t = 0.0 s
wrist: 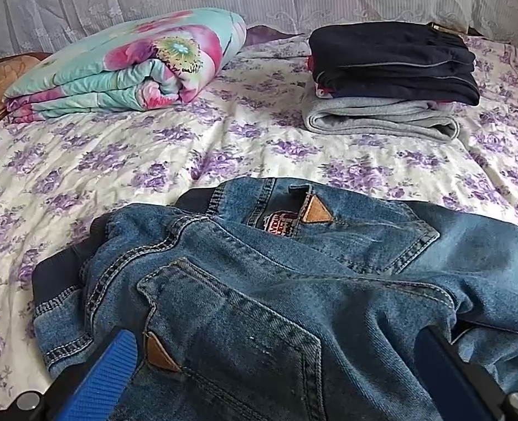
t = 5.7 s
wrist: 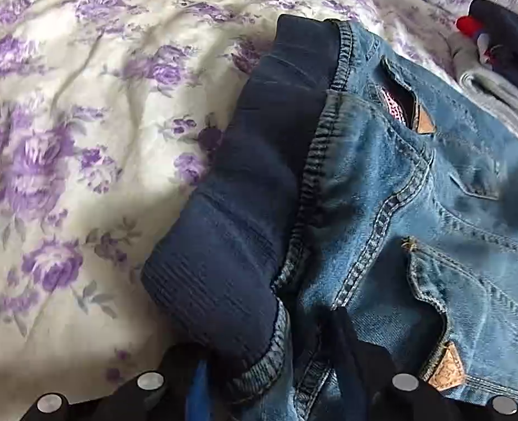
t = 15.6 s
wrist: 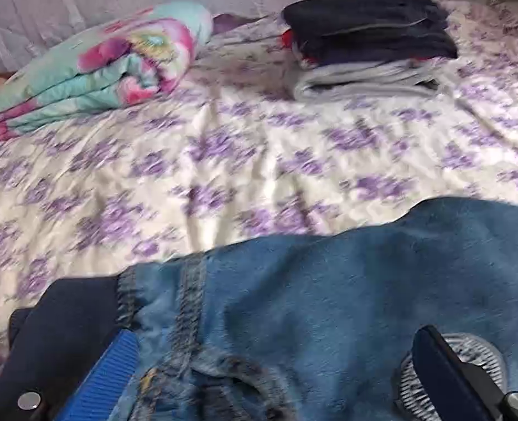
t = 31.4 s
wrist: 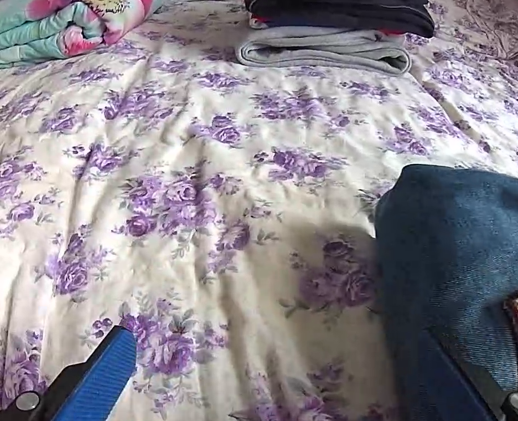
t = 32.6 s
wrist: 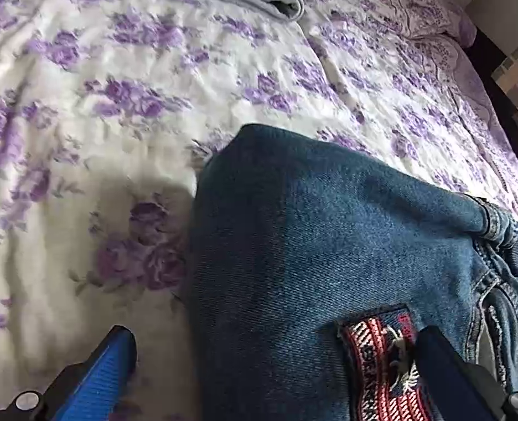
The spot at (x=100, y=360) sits 8.4 centimetres from the camera.
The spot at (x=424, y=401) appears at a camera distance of 9.4 centimetres.
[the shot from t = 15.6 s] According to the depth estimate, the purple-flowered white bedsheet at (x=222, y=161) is 34.4 centimetres from the camera.
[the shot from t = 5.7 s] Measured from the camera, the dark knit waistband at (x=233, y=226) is 11.5 centimetres away.
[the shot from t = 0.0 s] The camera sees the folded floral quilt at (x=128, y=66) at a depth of 51.1 centimetres.
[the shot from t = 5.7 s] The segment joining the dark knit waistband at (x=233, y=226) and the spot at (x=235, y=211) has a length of 0.7 centimetres.
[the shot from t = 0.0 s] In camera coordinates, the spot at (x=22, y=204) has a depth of 33.2 centimetres.
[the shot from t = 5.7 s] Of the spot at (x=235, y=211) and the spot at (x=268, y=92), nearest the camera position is the spot at (x=235, y=211).
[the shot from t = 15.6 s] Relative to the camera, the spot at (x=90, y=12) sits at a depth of 73.2 centimetres.
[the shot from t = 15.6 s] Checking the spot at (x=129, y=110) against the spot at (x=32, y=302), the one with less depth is the spot at (x=32, y=302).
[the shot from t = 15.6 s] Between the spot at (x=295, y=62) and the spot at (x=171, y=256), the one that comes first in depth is the spot at (x=171, y=256).
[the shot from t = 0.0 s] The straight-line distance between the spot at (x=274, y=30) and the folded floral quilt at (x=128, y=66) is 46.5 centimetres.
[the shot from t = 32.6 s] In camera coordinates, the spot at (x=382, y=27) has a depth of 57.6 centimetres.
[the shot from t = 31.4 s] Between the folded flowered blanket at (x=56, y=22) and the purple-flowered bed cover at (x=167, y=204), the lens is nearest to the purple-flowered bed cover.
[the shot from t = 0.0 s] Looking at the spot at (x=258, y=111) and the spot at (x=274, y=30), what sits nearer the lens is the spot at (x=258, y=111).
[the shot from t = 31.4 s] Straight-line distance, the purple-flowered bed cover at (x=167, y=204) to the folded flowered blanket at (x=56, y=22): 41.2 centimetres.
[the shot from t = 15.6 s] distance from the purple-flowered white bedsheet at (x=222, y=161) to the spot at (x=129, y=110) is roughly 23.5 centimetres
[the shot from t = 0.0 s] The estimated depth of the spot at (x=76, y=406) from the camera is 6.6 centimetres.
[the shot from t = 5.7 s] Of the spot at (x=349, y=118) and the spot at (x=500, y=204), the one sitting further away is the spot at (x=500, y=204).
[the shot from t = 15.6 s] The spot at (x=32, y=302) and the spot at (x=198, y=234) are 14.1 centimetres apart.
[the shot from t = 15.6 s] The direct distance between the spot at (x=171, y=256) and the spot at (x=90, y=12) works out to 85.9 centimetres.
